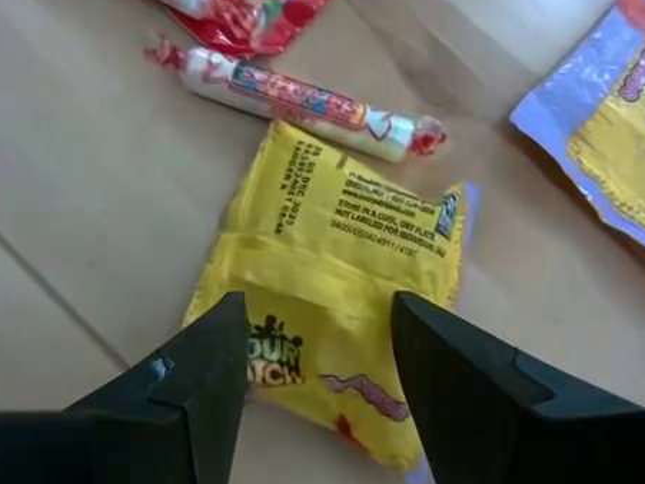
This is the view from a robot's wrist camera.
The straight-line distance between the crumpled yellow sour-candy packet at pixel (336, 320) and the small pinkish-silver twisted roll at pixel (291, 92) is 60 millimeters.
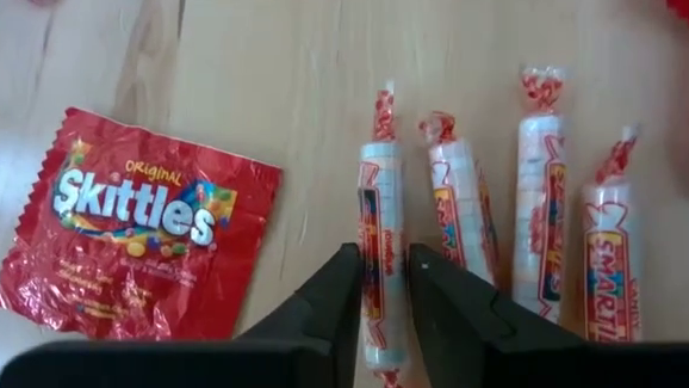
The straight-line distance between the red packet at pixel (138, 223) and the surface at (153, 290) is 22 millimeters.
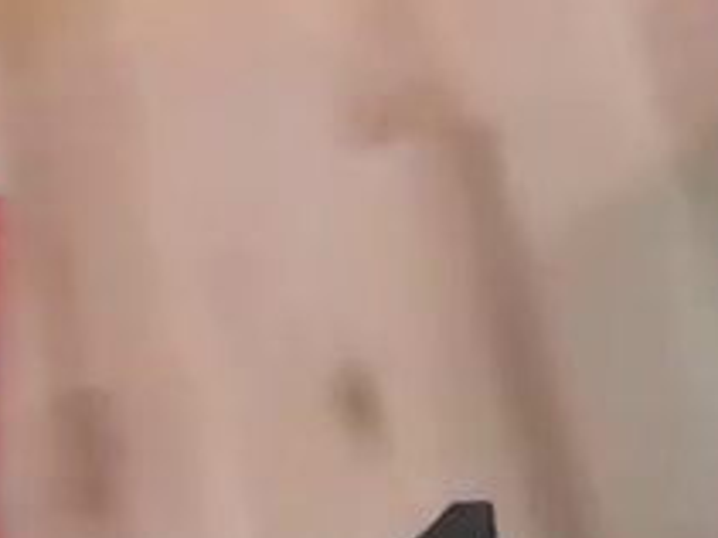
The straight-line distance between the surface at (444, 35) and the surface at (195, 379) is 114 millimeters.
